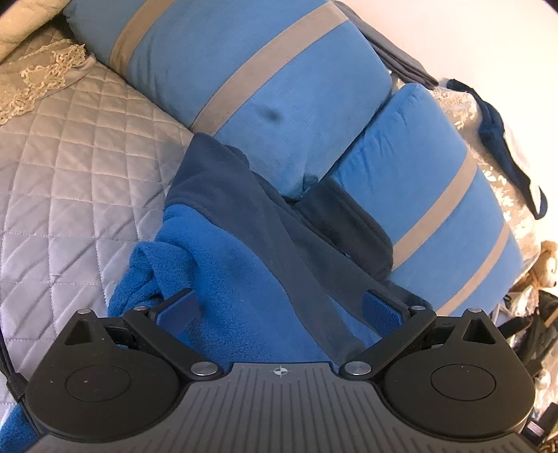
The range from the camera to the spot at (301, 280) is 12 inches.
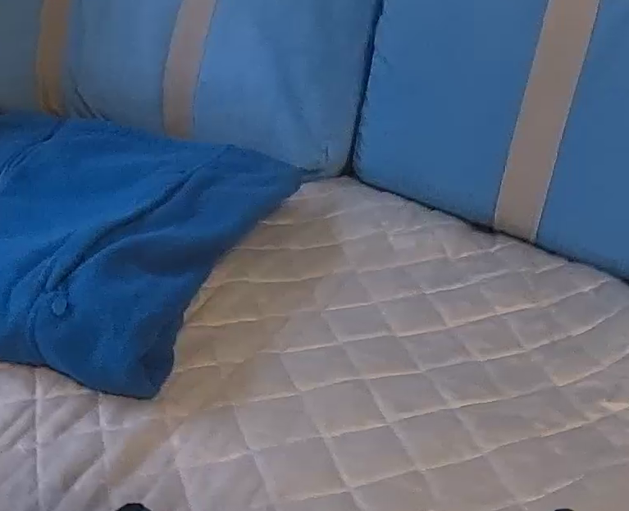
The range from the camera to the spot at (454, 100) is 23 inches.
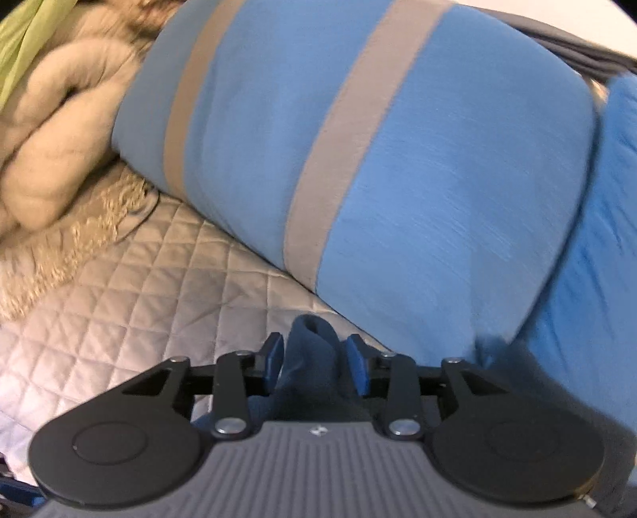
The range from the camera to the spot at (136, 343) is 9 inches.
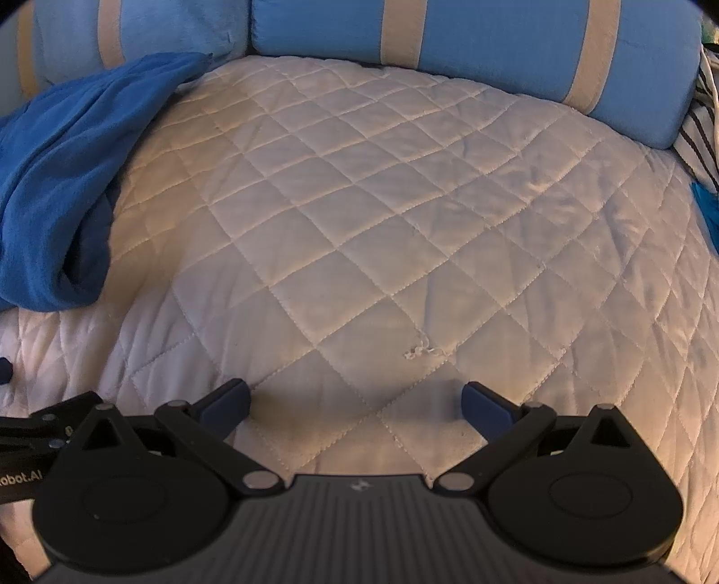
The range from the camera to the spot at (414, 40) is 11 inches.
